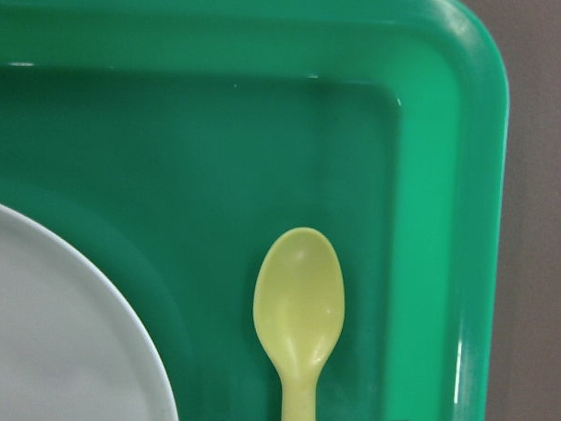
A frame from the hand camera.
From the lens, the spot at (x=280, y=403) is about 17 cm away.
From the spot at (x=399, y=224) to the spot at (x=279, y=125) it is 6 cm.
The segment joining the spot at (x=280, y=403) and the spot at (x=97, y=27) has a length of 15 cm.
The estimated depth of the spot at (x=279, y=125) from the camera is 16 cm.
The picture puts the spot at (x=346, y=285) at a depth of 17 cm.
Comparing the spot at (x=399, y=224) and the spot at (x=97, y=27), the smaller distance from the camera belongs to the spot at (x=97, y=27).
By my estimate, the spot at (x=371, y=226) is 17 cm from the camera.
